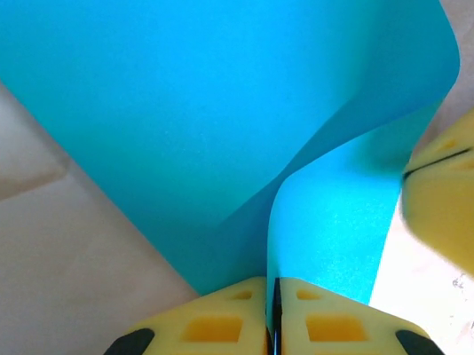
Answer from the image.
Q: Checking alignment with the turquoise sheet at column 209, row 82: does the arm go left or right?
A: Left
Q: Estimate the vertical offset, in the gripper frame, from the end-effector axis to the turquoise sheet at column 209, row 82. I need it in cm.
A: Up by 6 cm
